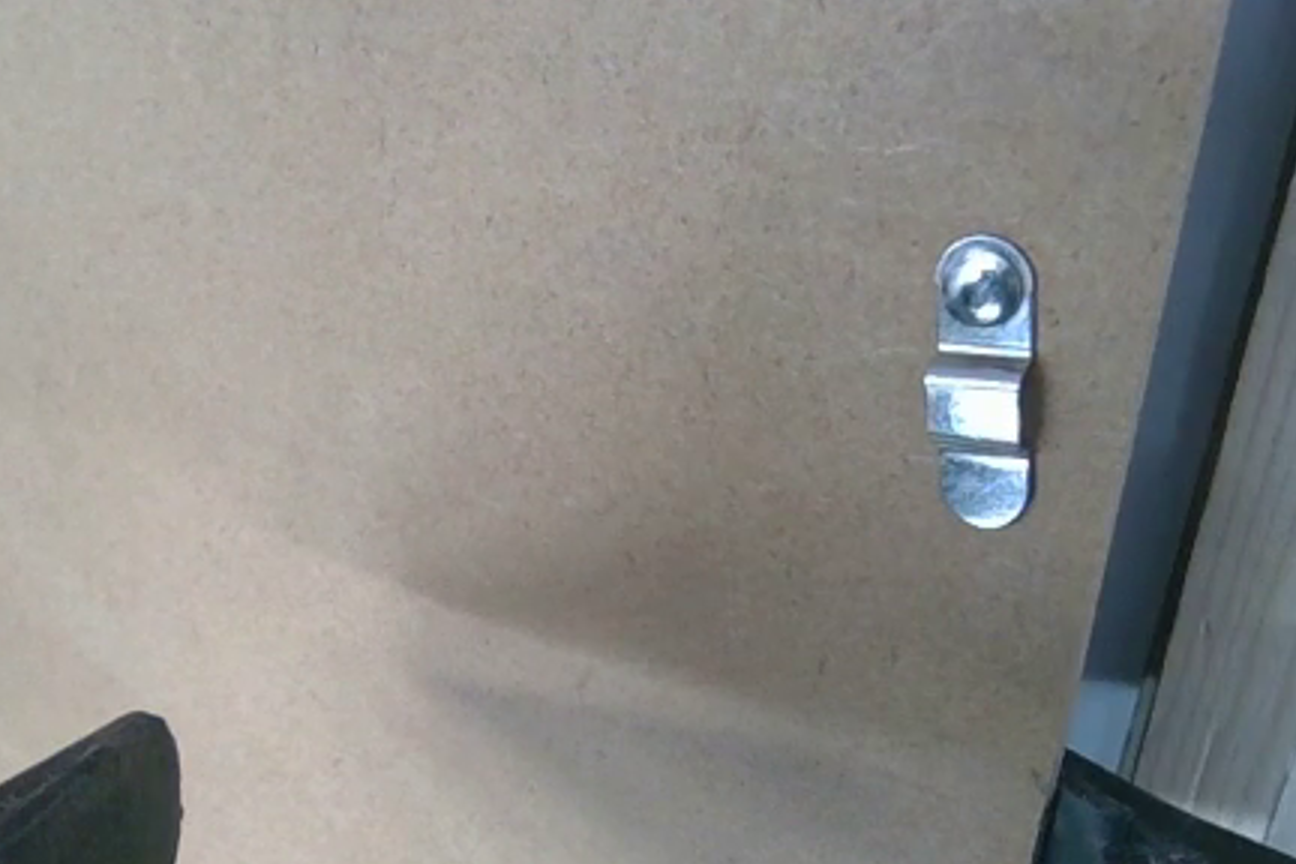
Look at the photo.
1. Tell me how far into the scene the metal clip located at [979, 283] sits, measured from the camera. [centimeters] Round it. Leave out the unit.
12
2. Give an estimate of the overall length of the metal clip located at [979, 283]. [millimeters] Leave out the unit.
29
